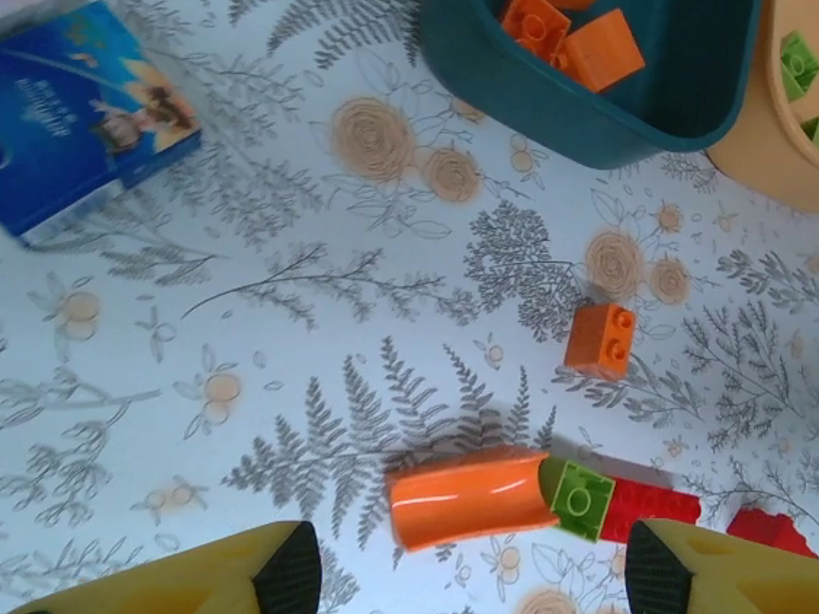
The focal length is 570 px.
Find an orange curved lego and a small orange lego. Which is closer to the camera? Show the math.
Orange curved lego: pixel (478, 494), depth: about 24.5 cm
Small orange lego: pixel (604, 327), depth: about 27.5 cm
Comparison: 24.5 < 27.5
Closer to the camera: orange curved lego
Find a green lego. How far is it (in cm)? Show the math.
Position in the image: (578, 494)
Opposite edges: (559, 525), (583, 468)
Span in the image = sqrt((583 - 559)^2 + (525 - 468)^2) = 62 px
Actual span: about 3.0 cm
Distance = focal length * actual span / span in the image = 570 * 3.0 / 62 = 27.6 cm
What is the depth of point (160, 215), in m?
0.221
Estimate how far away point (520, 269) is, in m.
0.290
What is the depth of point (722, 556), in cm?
7.4
